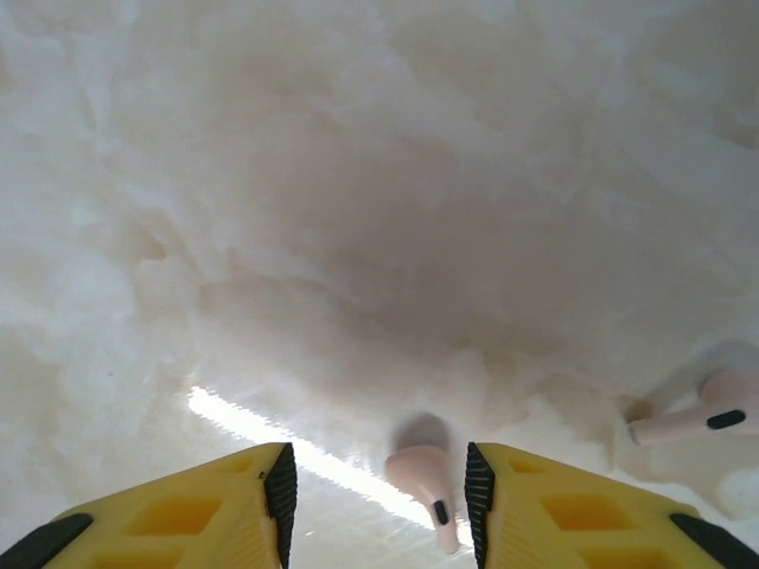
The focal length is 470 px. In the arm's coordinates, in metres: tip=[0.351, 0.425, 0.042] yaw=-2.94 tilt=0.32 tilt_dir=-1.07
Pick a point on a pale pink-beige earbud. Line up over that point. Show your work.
Pale pink-beige earbud: at (418, 471)
Going straight down, the gripper lands at: (392, 408)
Gap right in the image: about 0.007 m
Gap up in the image: about -0.017 m
Image right, in the arm's axes = (cos(yaw), sin(yaw)) = (cos(-2.94), sin(-2.94)) = (-0.980, -0.200)
Image up, in the arm's axes = (-sin(yaw), cos(yaw)) = (0.200, -0.980)
Move = gap right * image right + gap up * image up = 0.007 * (-0.980, -0.200) + (-0.017) * (0.200, -0.980) = (-0.010, 0.015) m
New position = tip + move = (0.351, 0.425) + (-0.010, 0.015) = (0.341, 0.440) m
Length of the move = sqrt((-0.010)^2 + 0.015^2) = 0.018 m
Lined up to begin with (within 0.02 m)? 0.018 < 0.02, so yes
